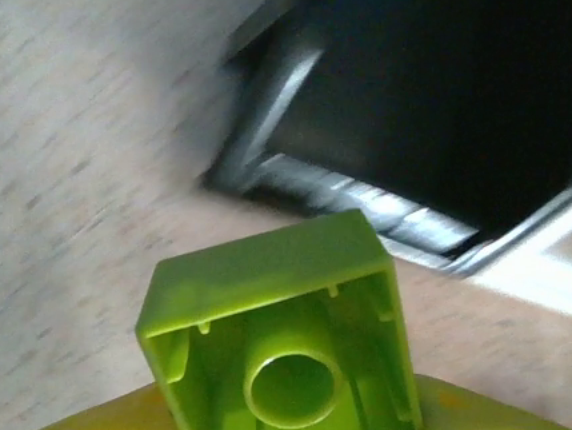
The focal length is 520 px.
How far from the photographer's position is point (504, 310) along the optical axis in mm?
263

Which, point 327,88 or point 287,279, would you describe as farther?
point 327,88

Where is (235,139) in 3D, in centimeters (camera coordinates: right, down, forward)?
(-1.5, -2.3, 16.0)

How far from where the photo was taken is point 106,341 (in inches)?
7.47

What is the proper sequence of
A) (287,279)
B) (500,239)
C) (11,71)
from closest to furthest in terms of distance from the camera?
(287,279) < (11,71) < (500,239)

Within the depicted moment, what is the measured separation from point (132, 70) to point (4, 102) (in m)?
0.044

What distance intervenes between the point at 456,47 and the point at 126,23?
0.489ft

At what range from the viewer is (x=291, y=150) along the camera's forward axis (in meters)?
0.170

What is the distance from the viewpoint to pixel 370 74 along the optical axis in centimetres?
22.5

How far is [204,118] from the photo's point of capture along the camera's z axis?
201 millimetres

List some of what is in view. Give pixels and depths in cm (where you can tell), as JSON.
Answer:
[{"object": "lime green brick", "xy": [282, 361]}, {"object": "black bin", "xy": [460, 64], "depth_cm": 24.3}]

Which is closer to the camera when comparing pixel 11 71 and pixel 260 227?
pixel 11 71

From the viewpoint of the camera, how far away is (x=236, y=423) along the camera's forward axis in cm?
8.8

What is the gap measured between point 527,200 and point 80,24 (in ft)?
0.574

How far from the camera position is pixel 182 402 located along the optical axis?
0.233ft

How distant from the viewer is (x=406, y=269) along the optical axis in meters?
0.239

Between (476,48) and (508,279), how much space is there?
11.0 centimetres

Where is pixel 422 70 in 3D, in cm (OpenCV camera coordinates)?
(6.2, -6.6, 23.5)
